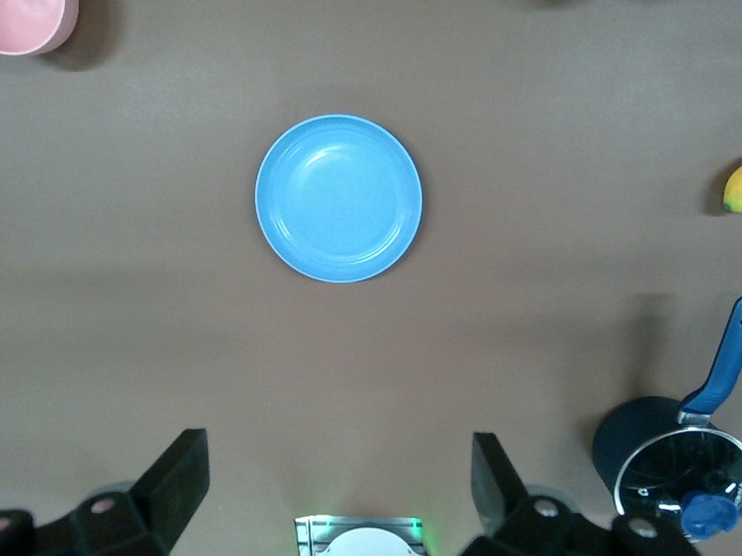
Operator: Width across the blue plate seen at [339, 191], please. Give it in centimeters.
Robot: Something like 19.8 centimeters.
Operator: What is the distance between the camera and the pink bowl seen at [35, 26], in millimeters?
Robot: It's roughly 511 millimeters from the lens.
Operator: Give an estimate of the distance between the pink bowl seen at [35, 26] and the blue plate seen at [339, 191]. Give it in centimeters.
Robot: 39.3 centimeters or so.
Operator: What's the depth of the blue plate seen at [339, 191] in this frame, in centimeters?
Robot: About 54.5 centimeters.
